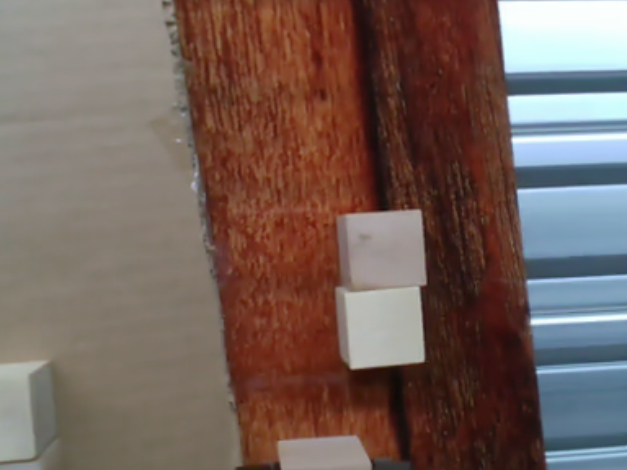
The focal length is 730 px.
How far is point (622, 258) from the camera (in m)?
0.328
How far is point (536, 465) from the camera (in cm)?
32.8
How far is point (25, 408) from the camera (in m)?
0.260
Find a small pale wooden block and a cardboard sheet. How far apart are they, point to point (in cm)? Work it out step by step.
Small pale wooden block: at (381, 235), depth ≈ 28.2 cm
Cardboard sheet: at (7, 250), depth ≈ 28.6 cm
Gap in the image plane ≈ 14.5 cm
Depth gap = 28.6 − 28.2 = 0.4 cm
Total distance = √(gap in the image plane² + depth gap²) = √(14.5² + 0.4²) = 14.5 cm
